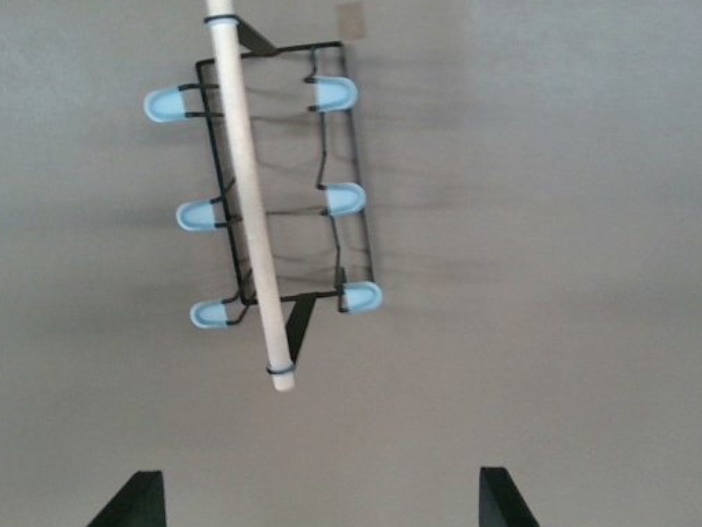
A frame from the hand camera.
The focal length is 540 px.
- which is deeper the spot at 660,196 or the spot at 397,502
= spot at 397,502
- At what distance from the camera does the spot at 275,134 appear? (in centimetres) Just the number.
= 48.9
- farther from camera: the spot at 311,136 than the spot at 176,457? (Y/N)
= N
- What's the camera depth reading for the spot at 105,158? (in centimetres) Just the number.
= 49.8
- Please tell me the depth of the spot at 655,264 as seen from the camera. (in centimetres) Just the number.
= 51.1
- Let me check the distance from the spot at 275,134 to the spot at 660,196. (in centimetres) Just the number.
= 36.2
